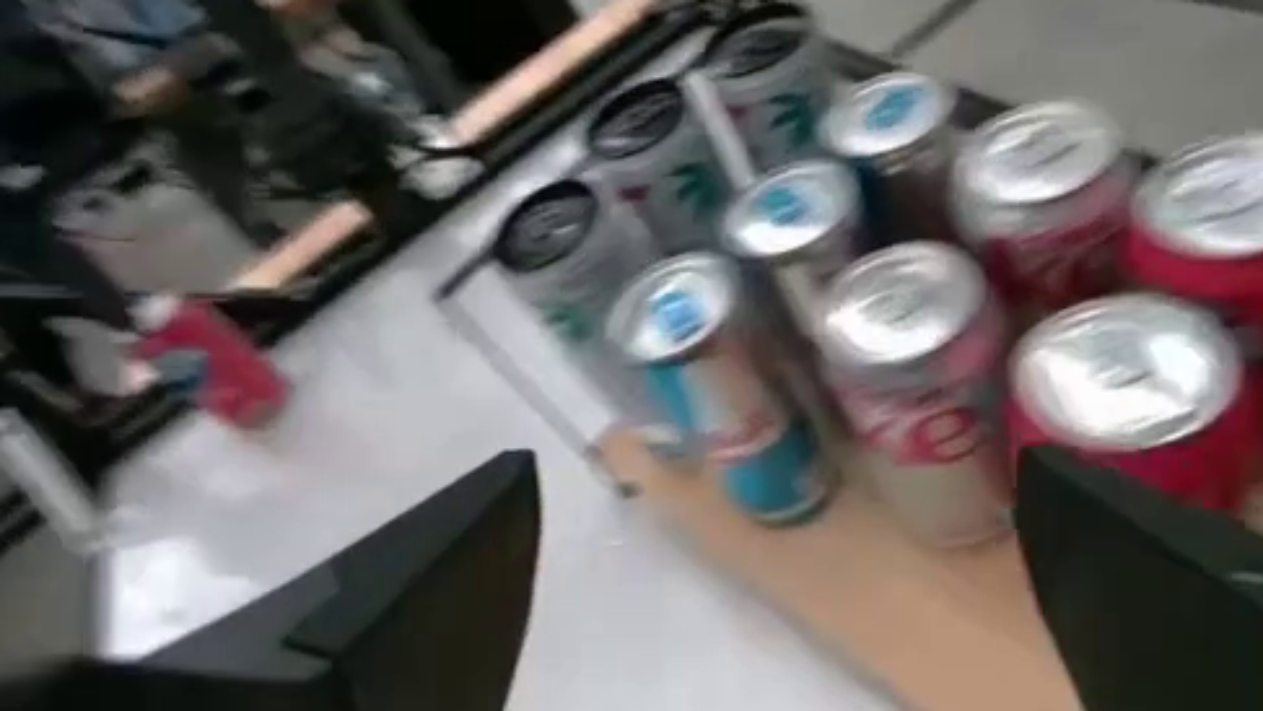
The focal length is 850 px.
[request] Tell me how wide the Diet Coke can @ (908, 328) is. Use cm. Use a full sentence.
[reply] To fit around the Diet Coke can @ (908, 328), the fingers should spread 5.3 centimeters.
[request] Compare the red cola can @ (1043, 169) with the red soda can @ (1129, 395): which one is closer to the camera? Use a full sentence.
[reply] Looking at the red cola can @ (1043, 169) and the red soda can @ (1129, 395), what sits nearer the lens is the red soda can.
